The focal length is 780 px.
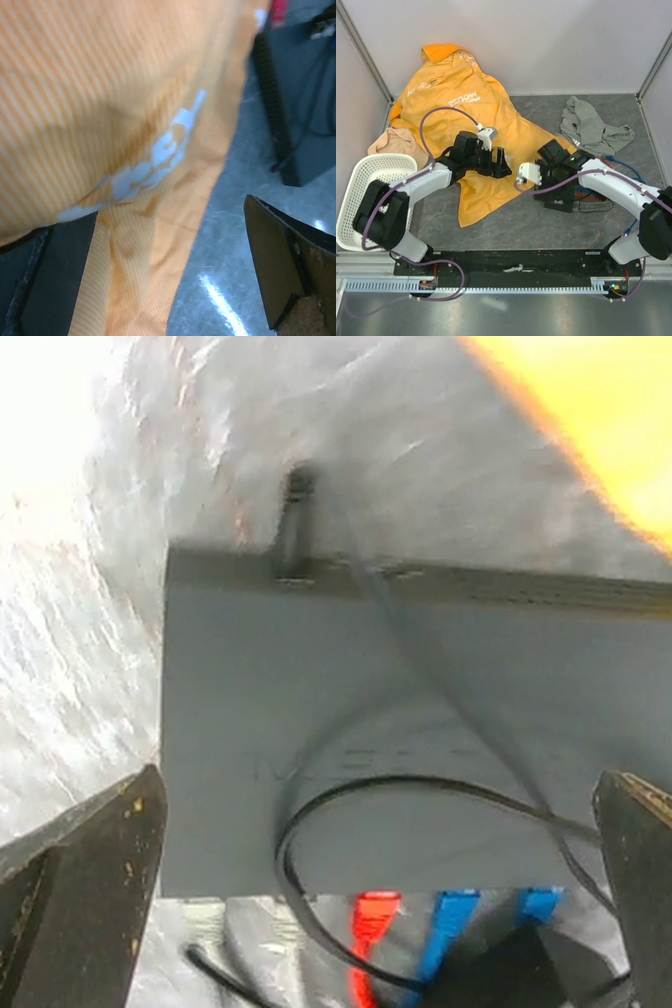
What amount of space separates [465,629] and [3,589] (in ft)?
0.381

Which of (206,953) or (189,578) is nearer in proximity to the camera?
(189,578)

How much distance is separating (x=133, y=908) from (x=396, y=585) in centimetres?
9.9

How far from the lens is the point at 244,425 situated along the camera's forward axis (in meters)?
0.185

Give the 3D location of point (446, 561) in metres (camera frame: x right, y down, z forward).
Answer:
(0.030, -0.030, 0.210)

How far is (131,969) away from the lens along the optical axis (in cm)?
13.3

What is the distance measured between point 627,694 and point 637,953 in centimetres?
10.1

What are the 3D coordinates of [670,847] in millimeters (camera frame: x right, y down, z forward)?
(49, 26, 110)

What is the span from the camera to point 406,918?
282mm

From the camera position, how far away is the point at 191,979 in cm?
28.4

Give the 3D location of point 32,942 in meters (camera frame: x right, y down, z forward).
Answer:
(-0.038, 0.034, 0.098)

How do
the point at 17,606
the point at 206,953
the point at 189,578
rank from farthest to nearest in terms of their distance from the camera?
1. the point at 206,953
2. the point at 17,606
3. the point at 189,578

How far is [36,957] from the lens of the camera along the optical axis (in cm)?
9.9

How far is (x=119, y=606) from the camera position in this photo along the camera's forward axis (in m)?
0.205

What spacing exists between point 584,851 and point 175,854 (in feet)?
0.416

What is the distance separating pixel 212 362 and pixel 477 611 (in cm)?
8.4

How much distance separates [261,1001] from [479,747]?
150 millimetres

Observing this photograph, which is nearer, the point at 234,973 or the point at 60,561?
the point at 60,561

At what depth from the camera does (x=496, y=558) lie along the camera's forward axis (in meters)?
0.212

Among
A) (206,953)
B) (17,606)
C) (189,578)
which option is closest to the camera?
(189,578)

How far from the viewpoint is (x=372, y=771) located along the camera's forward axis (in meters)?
0.213

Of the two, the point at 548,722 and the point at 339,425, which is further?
the point at 548,722

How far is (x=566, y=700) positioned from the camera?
0.209m
